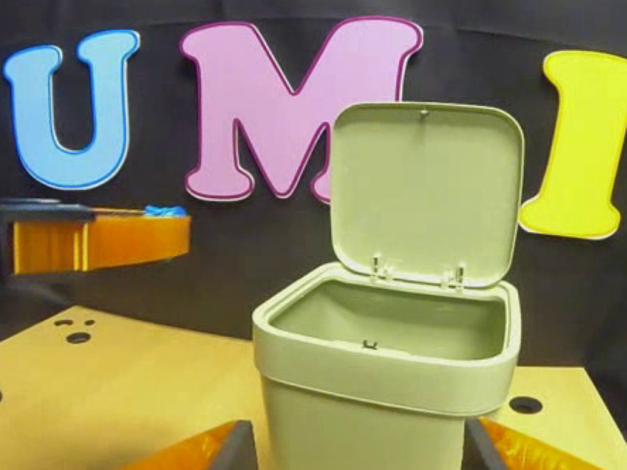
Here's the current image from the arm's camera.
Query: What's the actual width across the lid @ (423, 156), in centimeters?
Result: 19.4 cm
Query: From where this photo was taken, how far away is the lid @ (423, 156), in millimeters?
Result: 433 mm
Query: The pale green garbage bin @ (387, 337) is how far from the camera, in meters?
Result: 0.517 m
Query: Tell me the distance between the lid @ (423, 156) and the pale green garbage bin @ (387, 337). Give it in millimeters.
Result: 238 mm
